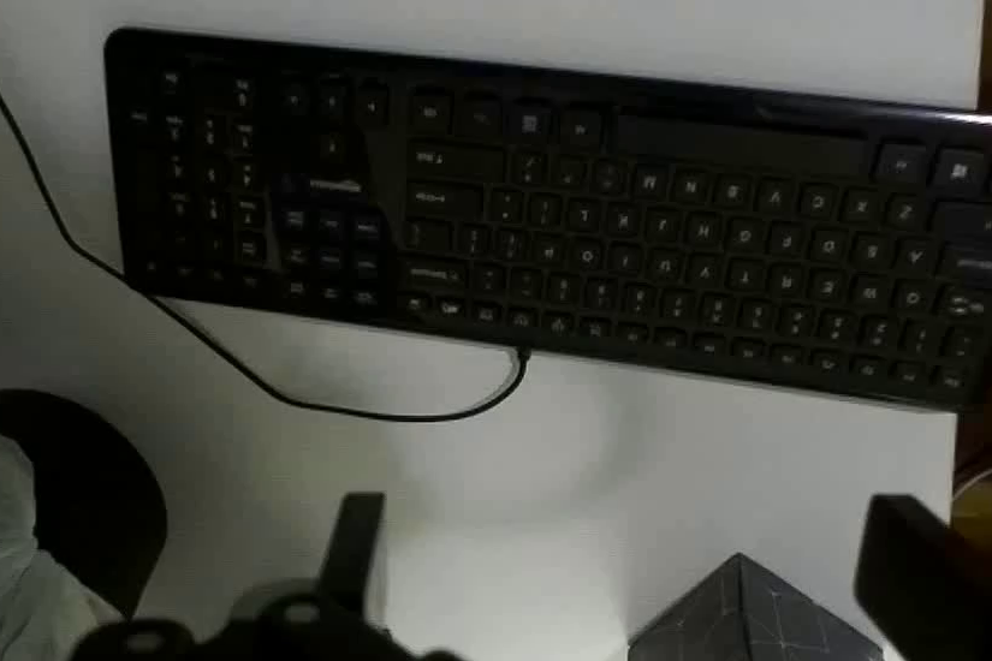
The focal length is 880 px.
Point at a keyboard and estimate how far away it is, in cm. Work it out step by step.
Location: (565, 224)
Edge pixels: (555, 351), (587, 73)
Span in the image = sqrt((587 - 555)^2 + (351 - 73)^2) = 280 px
Actual span ≈ 13.6 cm
Depth = focal length * actual span / span in the image = 880 * 13.6 / 280 = 42.7 cm
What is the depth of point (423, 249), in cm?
45.8
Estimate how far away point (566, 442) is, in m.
0.512
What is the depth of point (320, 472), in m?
0.566
